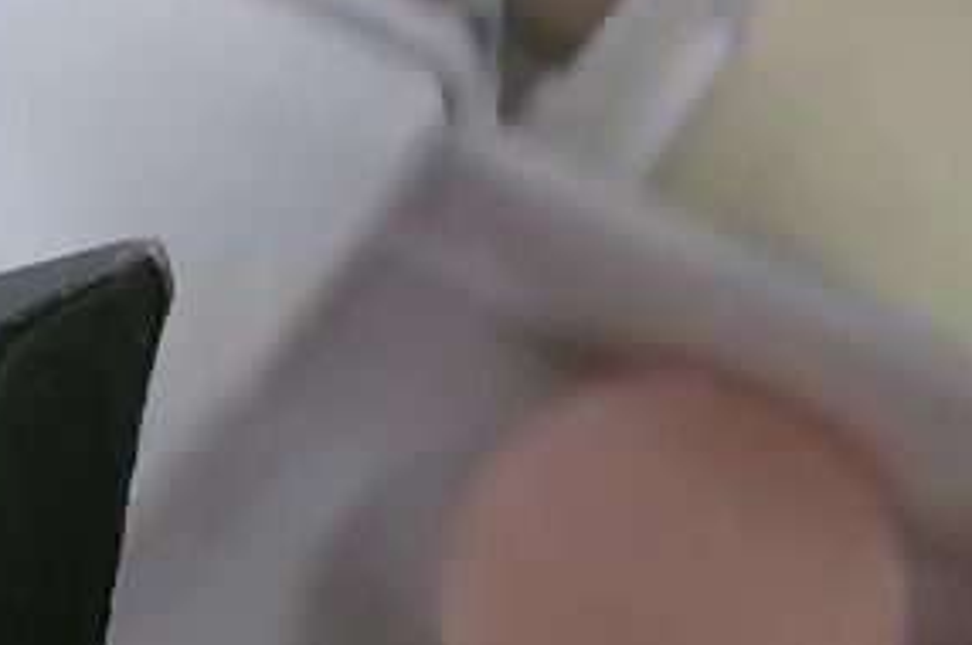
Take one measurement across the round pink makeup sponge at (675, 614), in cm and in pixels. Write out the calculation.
True size ≈ 5.2 cm
Edges: (443, 614), (905, 614)
Apparent size = 905 - 443 = 462 px
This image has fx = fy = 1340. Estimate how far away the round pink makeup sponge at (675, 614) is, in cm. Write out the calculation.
Depth = focal length · true size / apparent size = 1340 · 5.2 / 462 = 15.1 cm
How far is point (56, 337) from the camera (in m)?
0.079
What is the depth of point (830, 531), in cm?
15.5
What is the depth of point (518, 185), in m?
0.165
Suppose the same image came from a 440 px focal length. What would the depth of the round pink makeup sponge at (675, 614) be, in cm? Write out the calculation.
Depth = focal length · true size / apparent size = 440 · 5.2 / 462 = 5.0 cm
